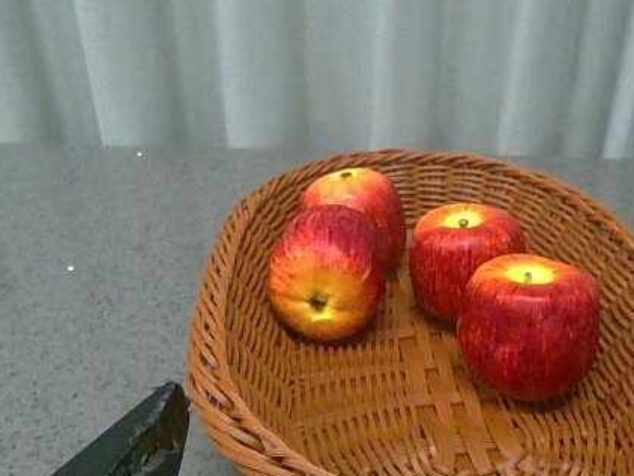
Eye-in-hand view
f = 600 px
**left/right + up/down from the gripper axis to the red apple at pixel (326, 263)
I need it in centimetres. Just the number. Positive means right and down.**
(-3.4, 8.5)

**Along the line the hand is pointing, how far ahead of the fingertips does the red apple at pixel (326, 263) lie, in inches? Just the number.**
7.6

